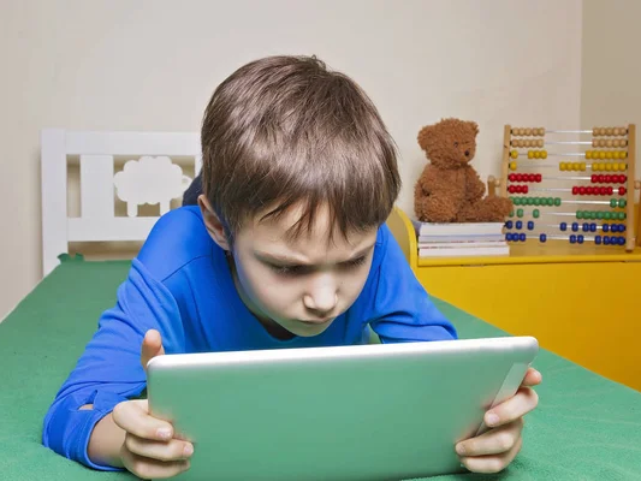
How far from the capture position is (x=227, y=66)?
2.24 m

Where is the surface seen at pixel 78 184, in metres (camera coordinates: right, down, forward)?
(-0.75, -0.17, 2.24)

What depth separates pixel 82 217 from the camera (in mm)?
2159

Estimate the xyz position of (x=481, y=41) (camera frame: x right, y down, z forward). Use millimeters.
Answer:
(534, -660, 2411)

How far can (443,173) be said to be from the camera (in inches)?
82.3

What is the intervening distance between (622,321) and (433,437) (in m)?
1.51

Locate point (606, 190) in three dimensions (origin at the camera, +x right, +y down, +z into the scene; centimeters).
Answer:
(87, -15, 222)

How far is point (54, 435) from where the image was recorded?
77 cm

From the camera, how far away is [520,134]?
2.26 m

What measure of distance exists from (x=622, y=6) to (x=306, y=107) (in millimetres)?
1896

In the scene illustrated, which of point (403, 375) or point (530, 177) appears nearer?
point (403, 375)

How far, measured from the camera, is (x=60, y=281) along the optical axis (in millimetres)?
1798

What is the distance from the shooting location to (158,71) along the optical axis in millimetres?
2201

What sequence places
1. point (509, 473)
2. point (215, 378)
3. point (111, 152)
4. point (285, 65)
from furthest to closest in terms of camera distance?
point (111, 152), point (285, 65), point (509, 473), point (215, 378)

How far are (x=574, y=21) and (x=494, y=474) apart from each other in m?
2.15

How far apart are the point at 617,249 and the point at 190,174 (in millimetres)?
1323

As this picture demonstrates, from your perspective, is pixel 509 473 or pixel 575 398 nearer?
pixel 509 473

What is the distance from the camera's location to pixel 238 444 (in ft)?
1.96

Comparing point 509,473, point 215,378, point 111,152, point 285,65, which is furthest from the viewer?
point 111,152

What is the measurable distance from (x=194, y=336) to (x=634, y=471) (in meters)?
0.56

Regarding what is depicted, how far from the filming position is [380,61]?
92.1 inches

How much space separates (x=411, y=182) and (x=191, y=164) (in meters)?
0.72

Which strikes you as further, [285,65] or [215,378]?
[285,65]
